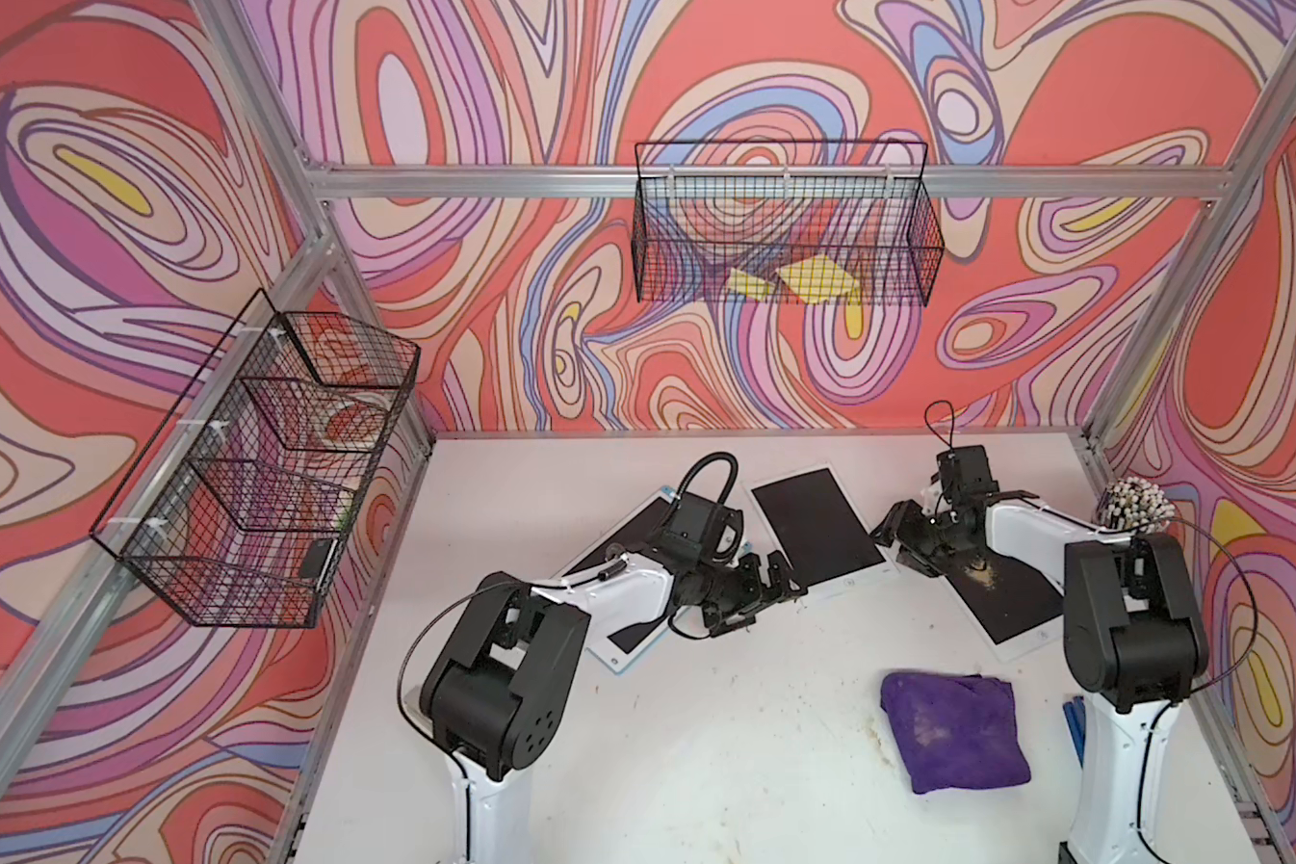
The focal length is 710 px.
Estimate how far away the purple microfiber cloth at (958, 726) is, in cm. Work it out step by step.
Opposite edges: (896, 732), (1019, 721)
True size ≈ 15.6 cm
Apparent size = √((1019 - 896)² + (732 - 721)²) = 123 px
Depth = focal length · true size / apparent size = 710 · 15.6 / 123 = 90.0 cm
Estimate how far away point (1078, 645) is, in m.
0.608
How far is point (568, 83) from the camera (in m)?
0.850
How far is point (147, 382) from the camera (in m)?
0.681
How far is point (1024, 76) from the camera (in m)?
0.849
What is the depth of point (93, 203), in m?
0.622
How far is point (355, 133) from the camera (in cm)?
87.9
